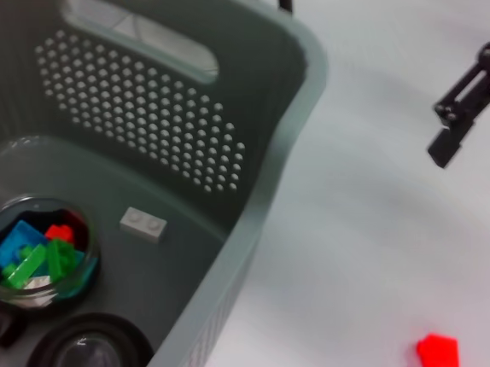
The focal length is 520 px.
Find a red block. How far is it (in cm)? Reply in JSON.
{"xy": [437, 350], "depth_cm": 34.4}
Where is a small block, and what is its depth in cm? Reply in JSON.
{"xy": [136, 222], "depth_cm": 38.2}
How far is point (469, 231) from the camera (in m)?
0.41
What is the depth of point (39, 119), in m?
0.42
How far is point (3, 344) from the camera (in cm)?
31.5
